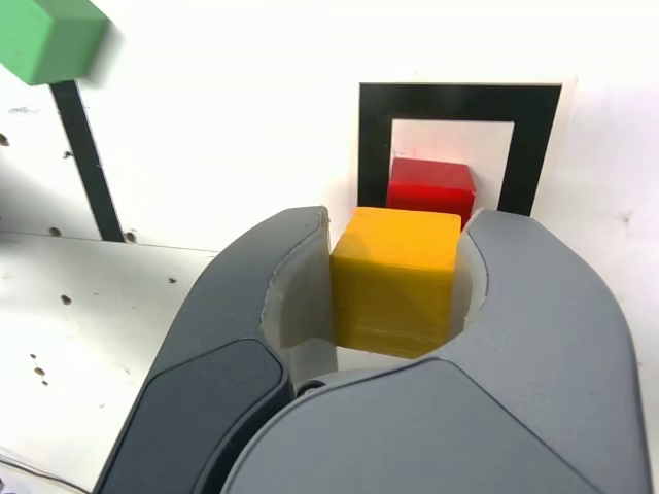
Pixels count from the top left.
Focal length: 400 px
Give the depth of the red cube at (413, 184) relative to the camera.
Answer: Approximately 0.190 m.
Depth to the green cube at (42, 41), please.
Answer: Around 0.190 m.
